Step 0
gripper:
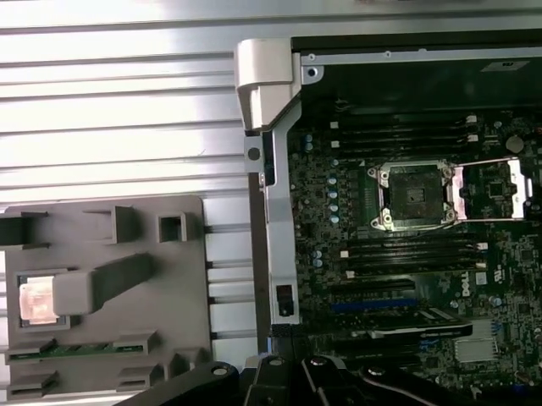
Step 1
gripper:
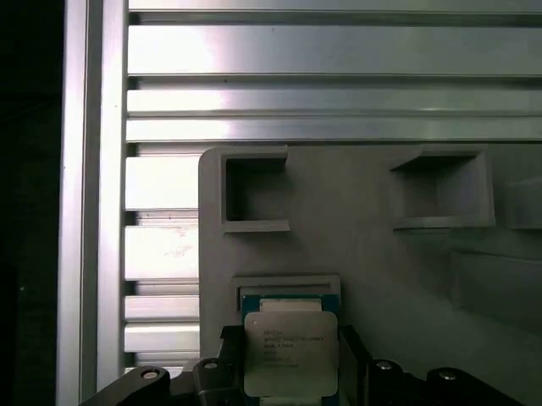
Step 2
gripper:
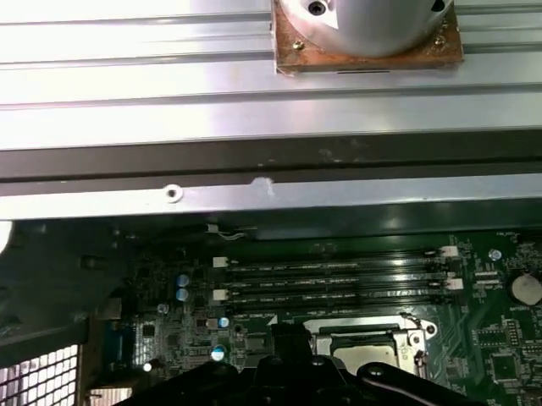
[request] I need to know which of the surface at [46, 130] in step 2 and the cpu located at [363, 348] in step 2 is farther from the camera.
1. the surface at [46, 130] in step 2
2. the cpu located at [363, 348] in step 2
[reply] 1
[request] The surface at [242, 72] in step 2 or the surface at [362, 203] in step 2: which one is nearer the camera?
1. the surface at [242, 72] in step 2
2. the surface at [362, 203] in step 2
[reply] 2
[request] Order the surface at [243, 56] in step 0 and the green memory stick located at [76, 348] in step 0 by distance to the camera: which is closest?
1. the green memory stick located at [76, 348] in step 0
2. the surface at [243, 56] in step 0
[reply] 2
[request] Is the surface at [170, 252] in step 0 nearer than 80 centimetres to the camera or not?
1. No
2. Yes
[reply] 2
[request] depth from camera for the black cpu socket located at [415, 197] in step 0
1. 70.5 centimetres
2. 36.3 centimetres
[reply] 2
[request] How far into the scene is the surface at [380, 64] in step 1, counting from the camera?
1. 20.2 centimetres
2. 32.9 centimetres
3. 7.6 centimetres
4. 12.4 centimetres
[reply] 1
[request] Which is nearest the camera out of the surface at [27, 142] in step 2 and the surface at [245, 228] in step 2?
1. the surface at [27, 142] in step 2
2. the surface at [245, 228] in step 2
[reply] 2
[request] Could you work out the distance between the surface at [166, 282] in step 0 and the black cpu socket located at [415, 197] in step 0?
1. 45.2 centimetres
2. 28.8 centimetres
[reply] 2
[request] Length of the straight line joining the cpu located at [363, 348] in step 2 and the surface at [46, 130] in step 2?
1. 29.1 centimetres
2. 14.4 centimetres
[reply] 1
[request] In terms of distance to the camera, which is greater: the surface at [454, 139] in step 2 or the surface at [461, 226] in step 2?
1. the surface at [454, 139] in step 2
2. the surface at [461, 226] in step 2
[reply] 2
